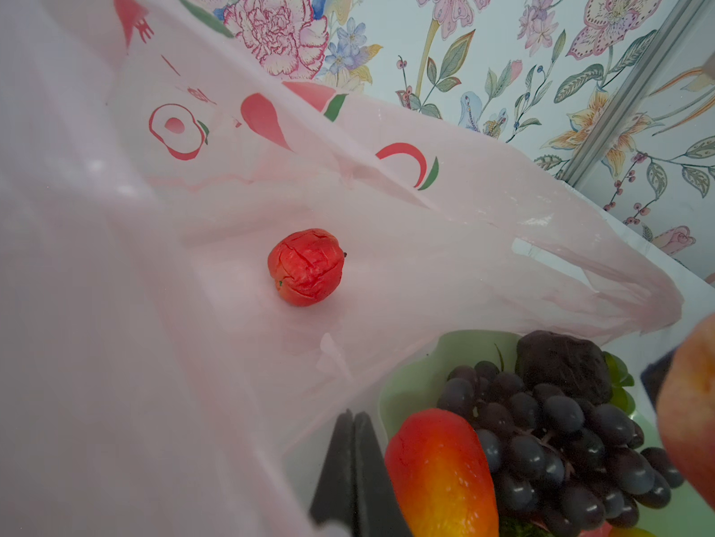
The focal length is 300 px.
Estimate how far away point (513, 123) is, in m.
0.672
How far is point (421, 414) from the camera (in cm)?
15.3
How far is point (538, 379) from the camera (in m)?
0.200
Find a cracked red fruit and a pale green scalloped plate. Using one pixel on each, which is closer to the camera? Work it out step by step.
Cracked red fruit: at (306, 260), depth ≈ 26.7 cm
Pale green scalloped plate: at (413, 386), depth ≈ 20.2 cm
Compare the depths: 20.2 < 26.7
Closer to the camera: pale green scalloped plate
